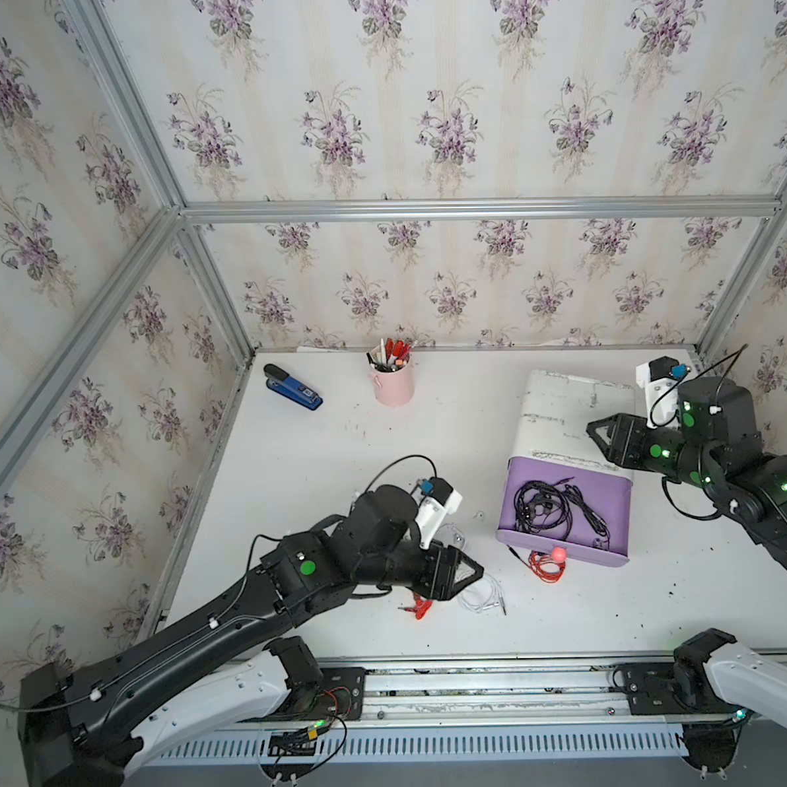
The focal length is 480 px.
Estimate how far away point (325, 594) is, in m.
0.495
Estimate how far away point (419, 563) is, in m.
0.607
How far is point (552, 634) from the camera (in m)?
0.806
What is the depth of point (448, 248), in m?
1.069
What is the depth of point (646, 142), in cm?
90.0
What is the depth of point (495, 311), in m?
1.188
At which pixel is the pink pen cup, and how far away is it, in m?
(391, 389), 1.123 m
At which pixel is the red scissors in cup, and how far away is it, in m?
(398, 349), 1.062 m
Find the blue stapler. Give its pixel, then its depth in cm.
(279, 381), 111.8 cm
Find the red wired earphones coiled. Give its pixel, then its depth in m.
(550, 567), 0.880 m
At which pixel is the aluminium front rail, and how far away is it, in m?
(403, 690), 0.763 m
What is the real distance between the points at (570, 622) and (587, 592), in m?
0.061
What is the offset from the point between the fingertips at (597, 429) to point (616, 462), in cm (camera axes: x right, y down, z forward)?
-0.6, 3.3, -10.4
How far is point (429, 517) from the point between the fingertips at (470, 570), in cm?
11.2
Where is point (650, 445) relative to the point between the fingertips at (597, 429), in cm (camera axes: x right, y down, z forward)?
3.2, 1.2, -11.2
